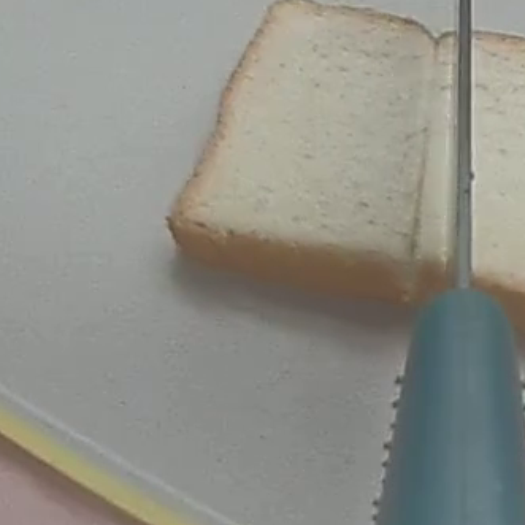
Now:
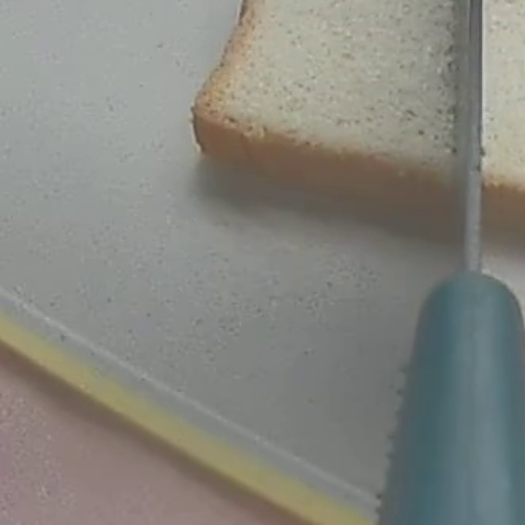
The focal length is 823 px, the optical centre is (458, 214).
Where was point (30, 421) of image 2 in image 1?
[23, 501]
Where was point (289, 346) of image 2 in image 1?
[250, 431]
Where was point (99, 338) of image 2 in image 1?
[82, 426]
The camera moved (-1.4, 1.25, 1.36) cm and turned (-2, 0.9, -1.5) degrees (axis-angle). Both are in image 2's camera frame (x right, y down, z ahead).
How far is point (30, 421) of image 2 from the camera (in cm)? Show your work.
Same point in image 1: (23, 501)
Lens distortion: too large to triangulate
Depth by eye ≈ 12.7 cm
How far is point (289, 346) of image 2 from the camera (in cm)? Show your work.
Same point in image 1: (250, 431)
Lens distortion: too large to triangulate
Depth by eye ≈ 13.8 cm
